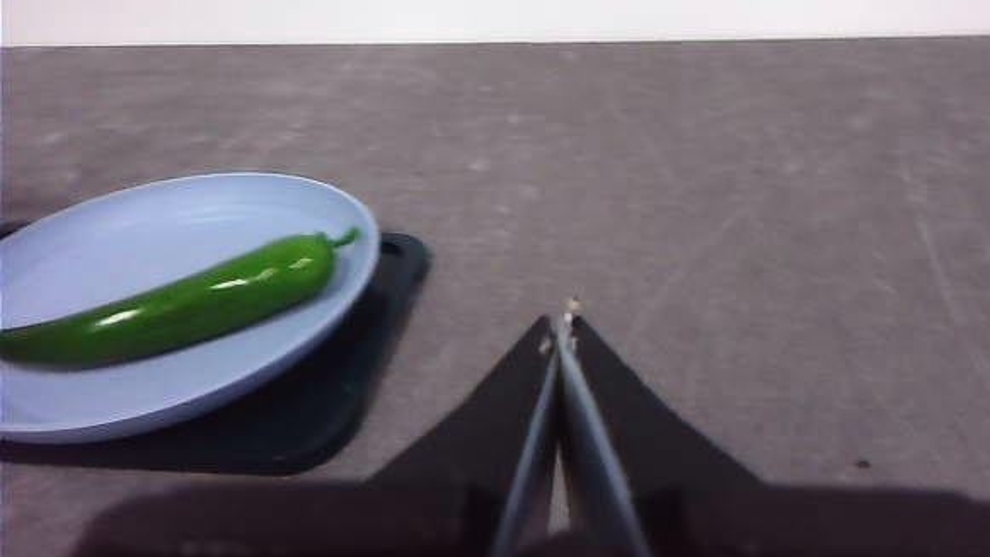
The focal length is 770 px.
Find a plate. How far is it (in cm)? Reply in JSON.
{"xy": [103, 241], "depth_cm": 41.9}
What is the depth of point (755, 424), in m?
0.306
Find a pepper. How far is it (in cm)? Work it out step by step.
Pixel: (169, 307)
Endpoints: (175, 282), (196, 343)
Apparent span = sqrt((196 - 175)**2 + (343 - 282)**2) = 65 px
Real span ~ 2.9 cm
Distance from the camera = focal length * real span / apparent span = 770 * 2.9 / 65 = 34.4 cm
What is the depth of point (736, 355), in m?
0.344
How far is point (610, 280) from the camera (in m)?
0.397
